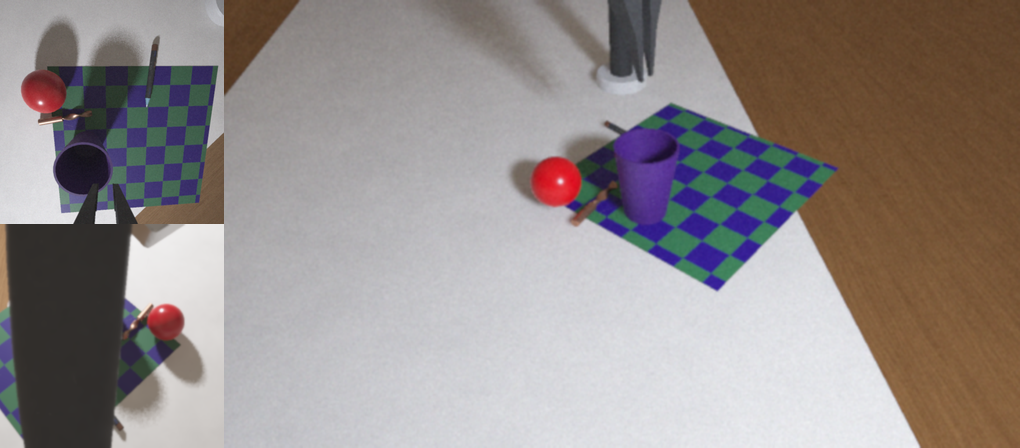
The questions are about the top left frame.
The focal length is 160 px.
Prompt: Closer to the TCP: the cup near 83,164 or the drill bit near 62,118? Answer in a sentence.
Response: My pick is the cup.

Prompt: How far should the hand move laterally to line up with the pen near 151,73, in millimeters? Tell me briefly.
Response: 81 millimeters right, roughly.

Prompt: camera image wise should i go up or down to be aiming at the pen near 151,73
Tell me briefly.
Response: In the picture, up.

